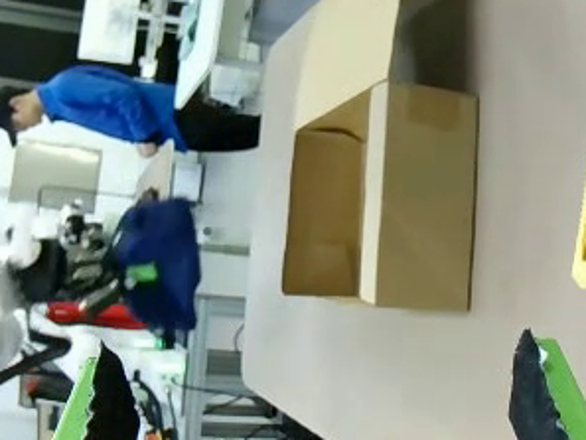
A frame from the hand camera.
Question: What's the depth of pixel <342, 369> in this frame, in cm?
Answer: 82.1 cm

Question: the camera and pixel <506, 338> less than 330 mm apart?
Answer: Nope

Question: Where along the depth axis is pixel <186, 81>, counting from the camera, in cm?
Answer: 214.6 cm

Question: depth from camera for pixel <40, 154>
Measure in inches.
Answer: 242.0 in

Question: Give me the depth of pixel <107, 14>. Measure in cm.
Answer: 504.0 cm

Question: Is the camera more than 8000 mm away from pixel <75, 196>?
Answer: Nope

